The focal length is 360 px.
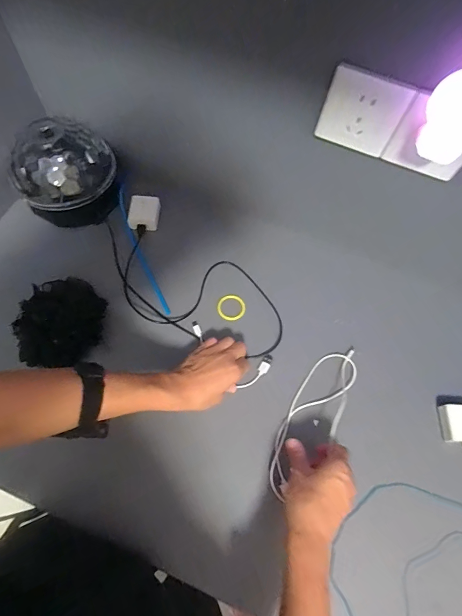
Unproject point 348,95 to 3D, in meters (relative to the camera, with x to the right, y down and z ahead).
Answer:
(0.127, -0.229, 0.384)

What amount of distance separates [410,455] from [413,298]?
269 millimetres

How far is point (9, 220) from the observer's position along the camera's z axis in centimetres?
58.2

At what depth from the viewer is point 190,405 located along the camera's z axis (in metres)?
0.422

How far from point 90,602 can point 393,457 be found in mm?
489

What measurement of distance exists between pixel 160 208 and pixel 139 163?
77mm

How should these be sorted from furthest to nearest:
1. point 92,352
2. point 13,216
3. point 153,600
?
1. point 13,216
2. point 92,352
3. point 153,600

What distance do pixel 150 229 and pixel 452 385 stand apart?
579 millimetres

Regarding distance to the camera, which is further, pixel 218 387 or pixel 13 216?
pixel 13 216

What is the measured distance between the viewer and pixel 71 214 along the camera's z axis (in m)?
0.578

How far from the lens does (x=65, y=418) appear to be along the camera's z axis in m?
0.317

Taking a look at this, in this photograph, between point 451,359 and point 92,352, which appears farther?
point 451,359

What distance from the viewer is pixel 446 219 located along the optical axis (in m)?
0.573

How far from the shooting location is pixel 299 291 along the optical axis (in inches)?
26.28

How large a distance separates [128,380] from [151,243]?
0.952 feet

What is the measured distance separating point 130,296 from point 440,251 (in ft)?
1.686

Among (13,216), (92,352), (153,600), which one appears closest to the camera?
(153,600)

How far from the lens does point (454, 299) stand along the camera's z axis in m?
0.614

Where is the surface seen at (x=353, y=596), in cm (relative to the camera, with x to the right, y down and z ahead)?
(14.6, 34.5, 42.5)

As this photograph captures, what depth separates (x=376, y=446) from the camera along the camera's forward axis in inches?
24.60

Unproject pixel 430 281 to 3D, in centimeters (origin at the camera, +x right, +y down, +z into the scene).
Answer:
(34.6, -4.5, 61.8)

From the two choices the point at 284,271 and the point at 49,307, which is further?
the point at 284,271

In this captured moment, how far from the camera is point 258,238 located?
624 millimetres
